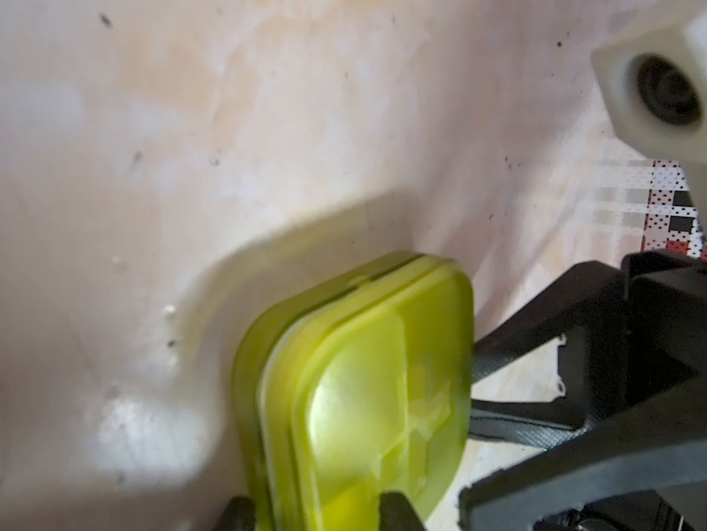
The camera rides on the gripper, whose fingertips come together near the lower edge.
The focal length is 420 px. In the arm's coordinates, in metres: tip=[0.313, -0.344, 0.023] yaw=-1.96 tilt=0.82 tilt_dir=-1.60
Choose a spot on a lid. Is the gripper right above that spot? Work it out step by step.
Lid: at (362, 420)
Going straight down, the gripper lands at: (312, 516)
Error right in the picture ≈ 0.007 m
Error up in the picture ≈ 0.023 m
Picture right, in the arm's axes = (cos(yaw), sin(yaw)) = (cos(-1.96), sin(-1.96)) = (-0.379, -0.925)
Picture up, in the arm's axes = (-sin(yaw), cos(yaw)) = (0.925, -0.379)
Move = error right × picture right + error up × picture up = 0.007 × (-0.379, -0.925) + 0.023 × (0.925, -0.379) = (0.019, -0.015) m
Target = tip + move = (0.313, -0.344) + (0.019, -0.015) = (0.332, -0.359) m
Length of the move = √(0.019² + (-0.015)²) = 0.024 m
Lined up (within 0.02 m)? 0.024 ≥ 0.02, so no
